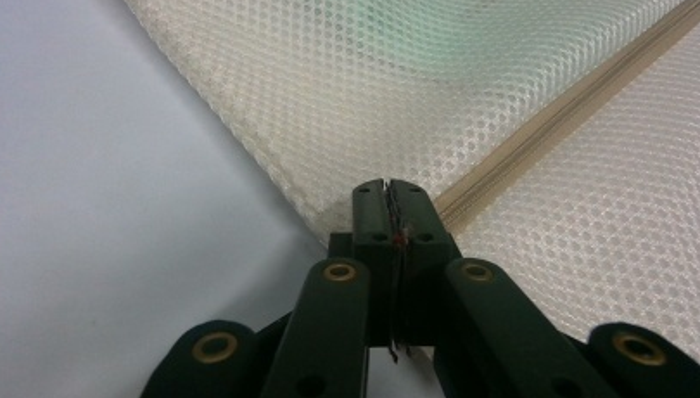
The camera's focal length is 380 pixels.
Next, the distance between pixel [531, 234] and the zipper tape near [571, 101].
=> About 0.066 m.
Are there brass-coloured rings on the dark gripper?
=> Yes, there are brass-coloured rings on its joints.
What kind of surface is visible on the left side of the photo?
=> A plain, pale grey-white surface
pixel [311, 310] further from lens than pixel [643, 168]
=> No.
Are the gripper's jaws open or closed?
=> The gripper's jaws are closed together.
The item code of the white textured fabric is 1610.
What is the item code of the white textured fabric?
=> The item code of the white textured fabric is 1610.
